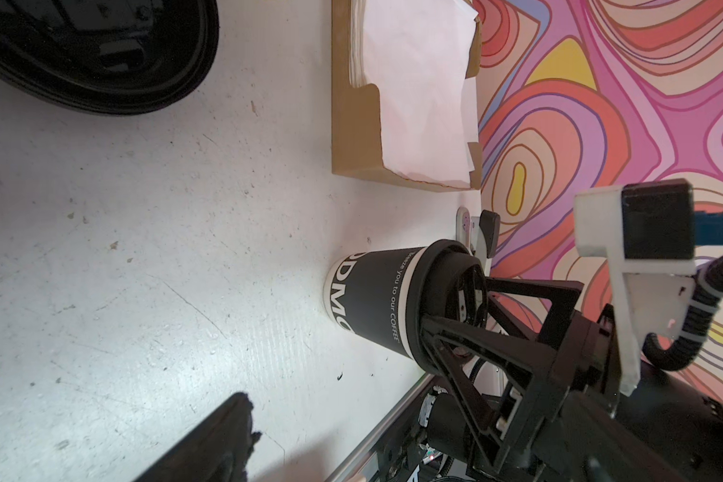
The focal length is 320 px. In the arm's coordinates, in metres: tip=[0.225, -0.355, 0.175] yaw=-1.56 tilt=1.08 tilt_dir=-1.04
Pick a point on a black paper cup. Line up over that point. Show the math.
Black paper cup: at (378, 296)
Where the gripper would land: (166, 327)
Gap right in the image ≈ 0.107 m
Gap up in the image ≈ 0.004 m
Image right, in the arm's axes = (cos(yaw), sin(yaw)) = (cos(-1.56), sin(-1.56)) = (0.011, -1.000)
Image up, in the arm's axes = (-sin(yaw), cos(yaw)) = (1.000, 0.011)
Move = gap right * image right + gap up * image up = 0.107 * (0.011, -1.000) + 0.004 * (1.000, 0.011) = (0.005, -0.107) m
Goal = tip + move = (0.225, -0.355) + (0.005, -0.107) = (0.230, -0.462) m
Distance to move = sqrt(0.005^2 + (-0.107)^2) = 0.107 m
Lined up to begin with (within 0.02 m)? 0.107 >= 0.02, so no
